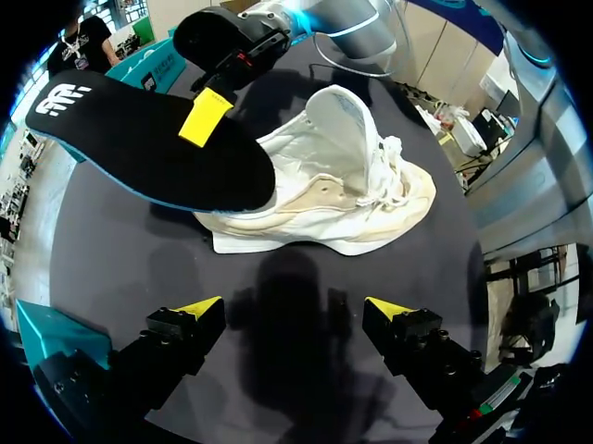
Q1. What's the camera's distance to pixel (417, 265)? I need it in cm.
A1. 22.5 centimeters

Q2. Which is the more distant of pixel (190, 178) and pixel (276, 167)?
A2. pixel (276, 167)

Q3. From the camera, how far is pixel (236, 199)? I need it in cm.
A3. 13.9 centimeters

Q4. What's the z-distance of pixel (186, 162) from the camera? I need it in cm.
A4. 11.2 centimeters

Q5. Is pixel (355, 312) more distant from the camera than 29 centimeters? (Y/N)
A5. N

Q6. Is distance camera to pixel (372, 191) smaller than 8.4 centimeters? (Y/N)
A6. N

